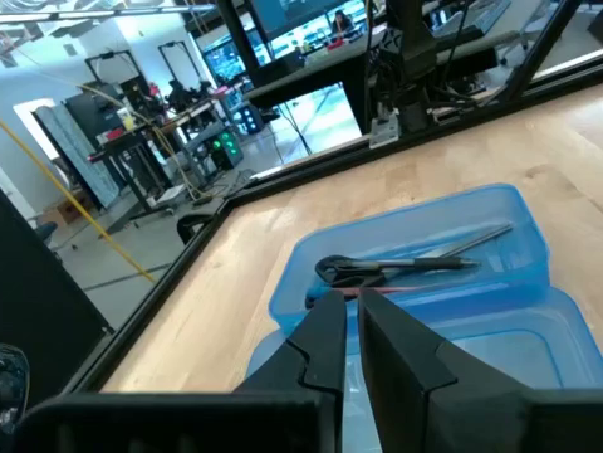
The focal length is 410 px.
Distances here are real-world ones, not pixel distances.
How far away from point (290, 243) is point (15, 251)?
1.937 m

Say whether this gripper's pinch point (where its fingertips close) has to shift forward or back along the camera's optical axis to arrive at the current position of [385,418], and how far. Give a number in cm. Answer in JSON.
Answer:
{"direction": "back", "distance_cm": 2.9}

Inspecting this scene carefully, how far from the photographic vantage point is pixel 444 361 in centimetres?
6.6

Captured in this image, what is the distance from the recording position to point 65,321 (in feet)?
6.810

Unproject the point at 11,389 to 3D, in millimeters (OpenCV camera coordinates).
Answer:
(-90, 51, 126)

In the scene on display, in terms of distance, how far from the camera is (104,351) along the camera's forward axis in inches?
18.06

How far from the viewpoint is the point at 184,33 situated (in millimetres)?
4800

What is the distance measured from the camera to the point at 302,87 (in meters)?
1.153

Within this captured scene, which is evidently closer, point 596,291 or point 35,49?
point 596,291

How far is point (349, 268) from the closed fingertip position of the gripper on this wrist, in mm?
281

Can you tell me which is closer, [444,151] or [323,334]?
[323,334]

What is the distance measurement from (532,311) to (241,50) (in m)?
1.135

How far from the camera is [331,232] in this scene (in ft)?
1.422

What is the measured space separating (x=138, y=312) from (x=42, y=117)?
4.614 metres

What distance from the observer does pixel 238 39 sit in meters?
1.175

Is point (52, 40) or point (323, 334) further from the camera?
point (52, 40)

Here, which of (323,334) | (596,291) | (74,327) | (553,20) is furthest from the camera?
(74,327)

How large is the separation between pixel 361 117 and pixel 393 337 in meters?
1.081

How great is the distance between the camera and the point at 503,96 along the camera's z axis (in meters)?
0.618

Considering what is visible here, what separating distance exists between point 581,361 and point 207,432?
260mm

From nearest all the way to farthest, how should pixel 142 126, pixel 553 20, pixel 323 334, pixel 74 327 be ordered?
pixel 323 334 < pixel 553 20 < pixel 74 327 < pixel 142 126

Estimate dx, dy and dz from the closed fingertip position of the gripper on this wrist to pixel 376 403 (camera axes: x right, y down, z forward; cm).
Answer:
(0.4, 1.8, -2.3)

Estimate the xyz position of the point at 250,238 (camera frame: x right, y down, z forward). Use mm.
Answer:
(-75, 18, 608)

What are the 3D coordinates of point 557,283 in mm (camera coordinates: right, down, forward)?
(184, 41, 288)

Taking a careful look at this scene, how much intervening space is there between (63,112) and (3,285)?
119.54 inches

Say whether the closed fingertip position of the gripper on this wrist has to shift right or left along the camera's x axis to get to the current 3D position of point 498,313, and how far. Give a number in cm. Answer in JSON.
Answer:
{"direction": "right", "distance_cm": 12.1}

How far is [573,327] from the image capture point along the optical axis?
238 millimetres
